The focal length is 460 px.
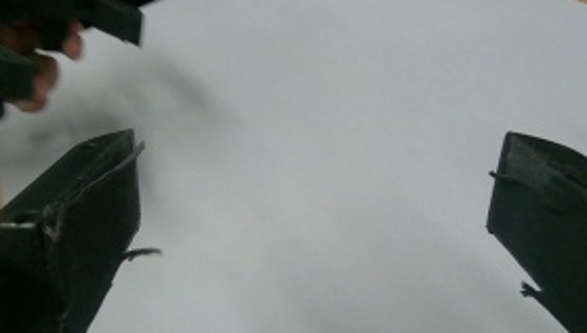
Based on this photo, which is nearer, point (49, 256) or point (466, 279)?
point (49, 256)

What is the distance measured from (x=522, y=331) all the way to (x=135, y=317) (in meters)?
0.200

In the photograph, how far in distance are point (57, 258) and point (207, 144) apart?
0.292 meters

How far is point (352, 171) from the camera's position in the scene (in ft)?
1.020

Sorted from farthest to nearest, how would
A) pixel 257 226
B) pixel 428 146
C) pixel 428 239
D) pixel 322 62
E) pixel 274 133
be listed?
pixel 322 62 > pixel 274 133 > pixel 428 146 > pixel 257 226 > pixel 428 239

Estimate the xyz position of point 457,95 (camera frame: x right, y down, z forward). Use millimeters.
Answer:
(122, -53, 346)

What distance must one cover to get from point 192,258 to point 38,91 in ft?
0.519

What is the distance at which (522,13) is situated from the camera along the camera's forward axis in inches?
16.14

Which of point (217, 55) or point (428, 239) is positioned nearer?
point (428, 239)

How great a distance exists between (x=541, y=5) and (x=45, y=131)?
18.13 inches

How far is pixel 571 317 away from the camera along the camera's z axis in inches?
3.11

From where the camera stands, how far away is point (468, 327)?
23.0 cm

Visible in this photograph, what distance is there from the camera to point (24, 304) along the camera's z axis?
6.4 centimetres

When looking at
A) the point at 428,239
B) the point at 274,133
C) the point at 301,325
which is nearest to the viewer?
the point at 301,325

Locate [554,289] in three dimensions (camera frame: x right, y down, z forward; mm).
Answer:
(45, 21, 82)

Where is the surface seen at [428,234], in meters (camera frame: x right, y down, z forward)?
(0.076, 0.039, 0.269)

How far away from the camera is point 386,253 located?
0.264m

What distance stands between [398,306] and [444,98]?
0.566ft

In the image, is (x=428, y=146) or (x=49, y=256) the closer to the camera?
(x=49, y=256)

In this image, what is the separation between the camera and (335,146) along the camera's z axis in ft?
1.080

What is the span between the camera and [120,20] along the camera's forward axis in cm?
30.2

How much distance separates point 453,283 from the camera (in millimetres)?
246
